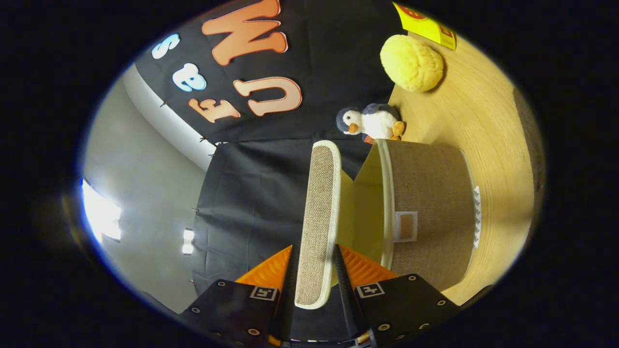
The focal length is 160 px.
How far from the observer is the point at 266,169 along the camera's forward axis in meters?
1.14

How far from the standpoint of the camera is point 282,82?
1.915 ft

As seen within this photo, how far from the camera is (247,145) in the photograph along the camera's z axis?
1.23m

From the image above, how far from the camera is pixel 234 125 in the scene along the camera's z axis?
3.308 ft

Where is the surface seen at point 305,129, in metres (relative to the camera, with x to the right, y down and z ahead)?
(-0.059, -0.384, 0.994)

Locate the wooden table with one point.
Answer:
[489,125]

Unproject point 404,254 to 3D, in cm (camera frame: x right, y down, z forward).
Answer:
(9.6, 9.1, 13.2)

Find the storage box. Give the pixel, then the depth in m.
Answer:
(431, 212), 0.147 m

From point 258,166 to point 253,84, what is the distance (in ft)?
2.36

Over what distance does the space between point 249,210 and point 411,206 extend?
1.09 m

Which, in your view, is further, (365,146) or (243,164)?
(243,164)

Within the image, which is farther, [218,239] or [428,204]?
[218,239]

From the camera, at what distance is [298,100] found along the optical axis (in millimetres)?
712

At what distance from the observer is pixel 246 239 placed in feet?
3.19

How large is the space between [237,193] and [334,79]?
1082 mm

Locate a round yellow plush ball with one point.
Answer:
(412, 63)

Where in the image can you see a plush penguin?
(373, 122)

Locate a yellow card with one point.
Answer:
[425,24]

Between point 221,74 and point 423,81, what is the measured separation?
80.0cm

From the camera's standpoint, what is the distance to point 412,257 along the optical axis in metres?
0.13

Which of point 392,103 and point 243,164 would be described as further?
point 243,164

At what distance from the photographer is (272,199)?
1.06m
